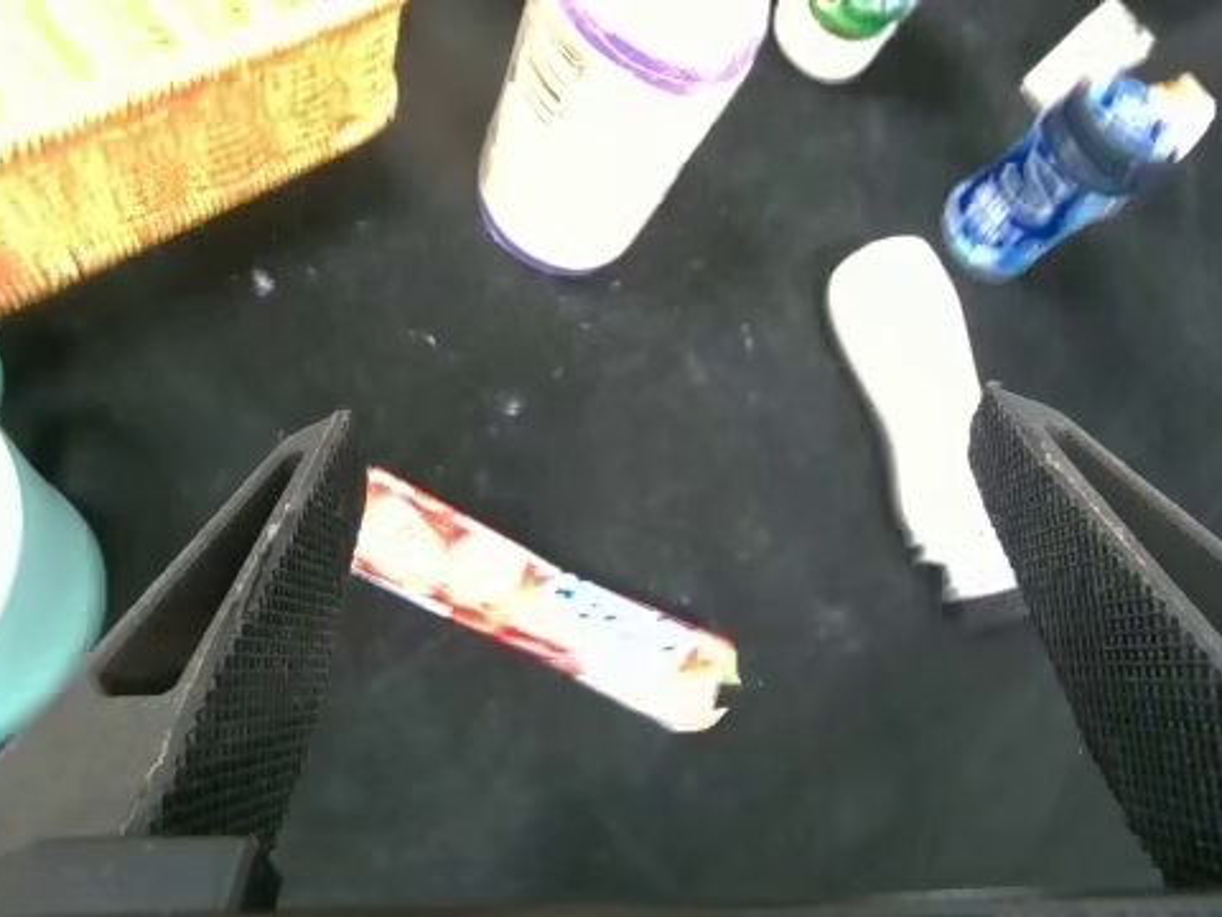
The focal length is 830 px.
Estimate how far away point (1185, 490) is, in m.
0.373
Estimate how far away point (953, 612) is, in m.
0.311
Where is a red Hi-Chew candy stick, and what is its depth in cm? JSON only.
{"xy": [431, 556], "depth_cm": 24.1}
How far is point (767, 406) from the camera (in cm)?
31.4
